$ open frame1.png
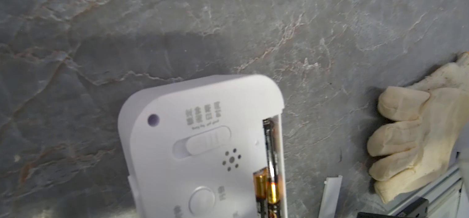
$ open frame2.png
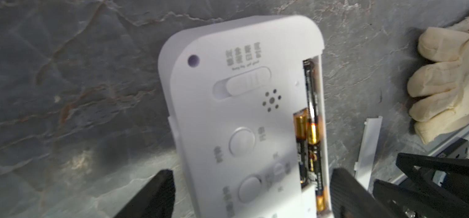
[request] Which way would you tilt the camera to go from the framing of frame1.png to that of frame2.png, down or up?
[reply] down
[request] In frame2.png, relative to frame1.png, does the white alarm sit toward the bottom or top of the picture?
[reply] top
